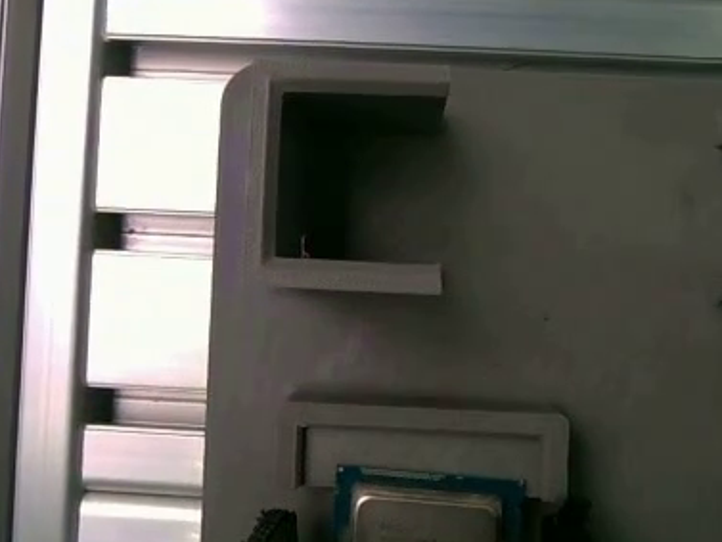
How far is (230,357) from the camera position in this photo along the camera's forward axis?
16.8 cm

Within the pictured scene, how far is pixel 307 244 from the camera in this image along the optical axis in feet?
0.512

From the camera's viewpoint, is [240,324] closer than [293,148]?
No

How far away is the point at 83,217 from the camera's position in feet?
0.576

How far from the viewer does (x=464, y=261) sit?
0.165 metres

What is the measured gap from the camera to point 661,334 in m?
0.163

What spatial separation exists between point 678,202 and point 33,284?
146mm

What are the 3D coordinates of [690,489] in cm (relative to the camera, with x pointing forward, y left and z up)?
(16.3, -7.1, -4.7)

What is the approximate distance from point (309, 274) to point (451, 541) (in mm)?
63

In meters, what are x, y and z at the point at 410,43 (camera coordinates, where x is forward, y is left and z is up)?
(0.171, -0.011, 0.052)

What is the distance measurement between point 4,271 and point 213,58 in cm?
6.9

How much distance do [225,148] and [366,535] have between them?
0.088 meters

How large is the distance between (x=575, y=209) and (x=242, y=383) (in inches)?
3.22

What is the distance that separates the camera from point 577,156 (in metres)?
0.163

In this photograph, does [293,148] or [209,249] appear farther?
[209,249]

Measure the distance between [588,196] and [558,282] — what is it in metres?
0.020

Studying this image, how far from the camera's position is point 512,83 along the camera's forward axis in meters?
0.164

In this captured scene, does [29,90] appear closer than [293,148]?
No

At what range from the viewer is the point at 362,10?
17.2cm

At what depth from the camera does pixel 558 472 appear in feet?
0.505

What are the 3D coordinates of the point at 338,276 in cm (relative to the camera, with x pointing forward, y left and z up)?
(12.8, 0.4, -0.1)
